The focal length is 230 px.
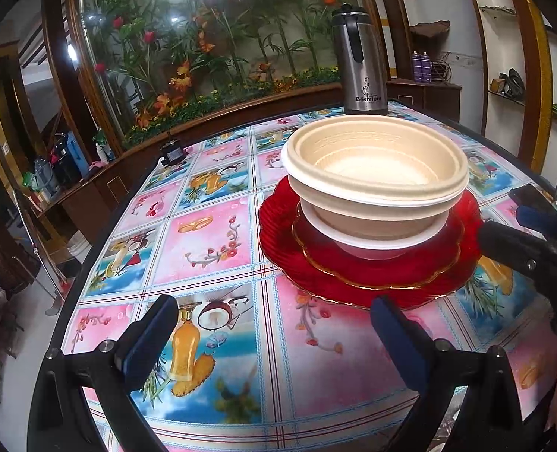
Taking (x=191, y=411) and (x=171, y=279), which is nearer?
(x=191, y=411)

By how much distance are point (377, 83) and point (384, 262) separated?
0.516 metres

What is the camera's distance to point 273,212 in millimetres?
215

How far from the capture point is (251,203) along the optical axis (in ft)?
1.015

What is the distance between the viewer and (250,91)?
1.193m

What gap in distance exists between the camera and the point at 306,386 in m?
0.126

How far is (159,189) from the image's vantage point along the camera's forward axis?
0.448 m

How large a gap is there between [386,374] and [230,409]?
11.0cm

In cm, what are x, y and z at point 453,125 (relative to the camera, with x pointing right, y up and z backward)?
(43.0, 24.8, -40.0)

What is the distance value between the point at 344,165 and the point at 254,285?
144 mm

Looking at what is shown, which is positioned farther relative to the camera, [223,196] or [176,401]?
[223,196]

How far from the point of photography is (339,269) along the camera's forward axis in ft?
0.554

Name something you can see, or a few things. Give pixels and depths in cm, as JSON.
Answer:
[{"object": "bench", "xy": [207, 238], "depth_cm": 27.6}]

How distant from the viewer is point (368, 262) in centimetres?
18.2

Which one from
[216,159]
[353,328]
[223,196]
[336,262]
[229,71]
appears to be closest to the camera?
[353,328]

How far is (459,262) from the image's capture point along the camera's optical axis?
0.131 m

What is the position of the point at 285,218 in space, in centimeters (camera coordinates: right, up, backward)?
(0.6, 0.7, -21.6)

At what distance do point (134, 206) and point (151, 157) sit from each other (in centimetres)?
102.5
